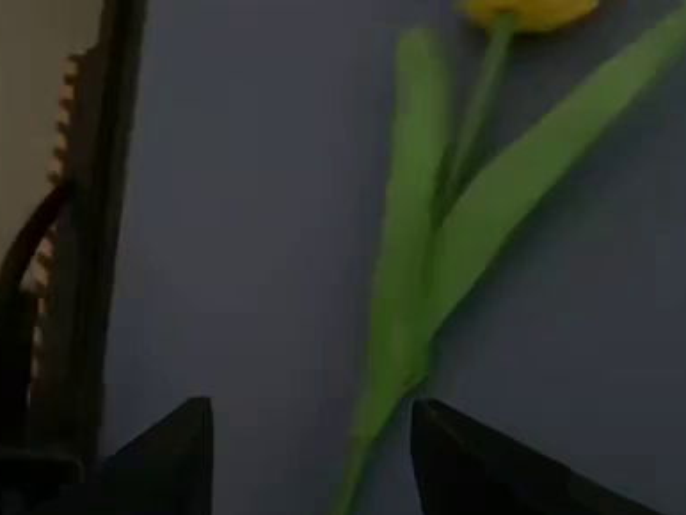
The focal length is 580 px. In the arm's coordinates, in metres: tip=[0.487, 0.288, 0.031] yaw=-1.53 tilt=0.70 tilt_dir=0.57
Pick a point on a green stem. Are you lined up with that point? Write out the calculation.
Green stem: at (503, 27)
Where the gripper would land, going straight down: (348, 427)
Error right in the image ≈ 0.040 m
Error up in the image ≈ 0.086 m
Image right, in the arm's axes = (cos(yaw), sin(yaw)) = (cos(-1.53), sin(-1.53)) = (0.041, -0.999)
Image up, in the arm's axes = (-sin(yaw), cos(yaw)) = (0.999, 0.041)
Move = error right · image right + error up · image up = 0.040 · (0.041, -0.999) + 0.086 · (0.999, 0.041) = (0.088, -0.036) m
Target = tip + move = (0.487, 0.288) + (0.088, -0.036) = (0.575, 0.252) m
Length of the move = √(0.088² + (-0.036)²) = 0.095 m
Lined up (within 0.02 m)? 0.095 ≥ 0.02, so no
